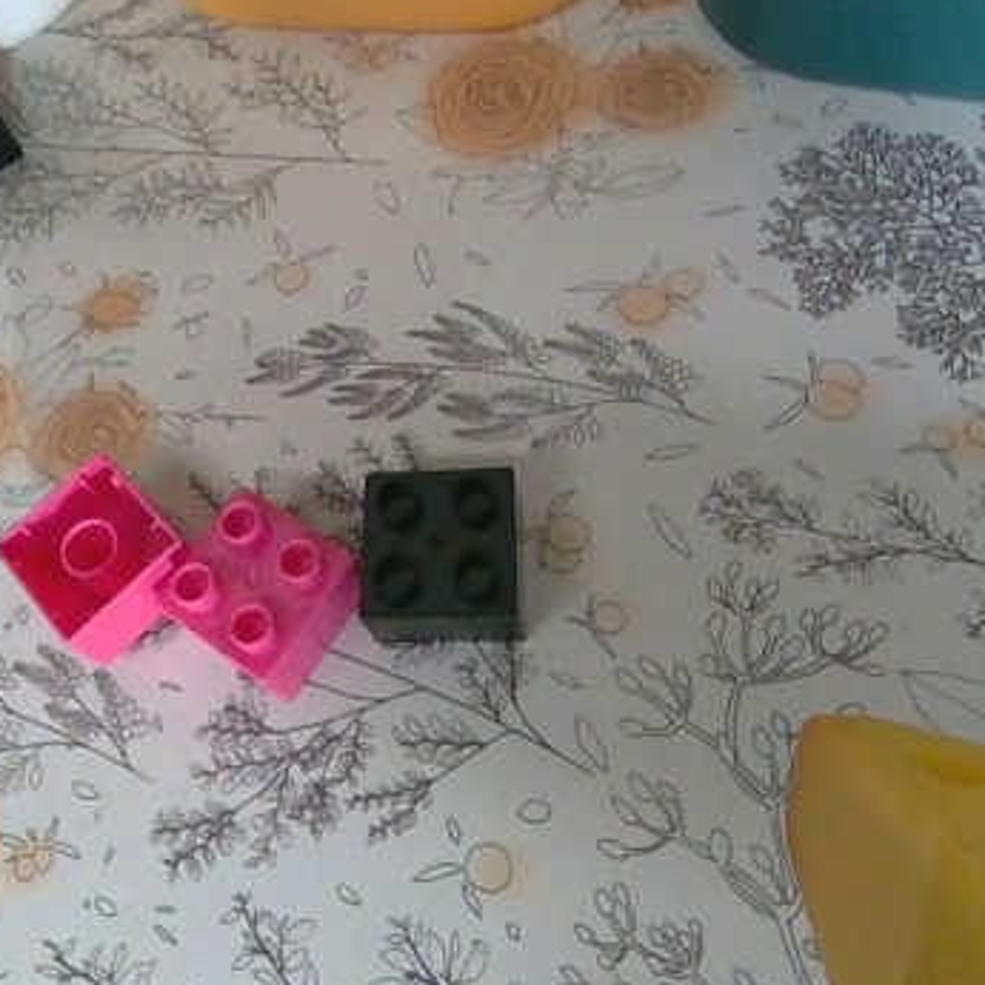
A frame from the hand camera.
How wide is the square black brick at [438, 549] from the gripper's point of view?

~3.2cm

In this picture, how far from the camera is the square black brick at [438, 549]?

~22.7cm

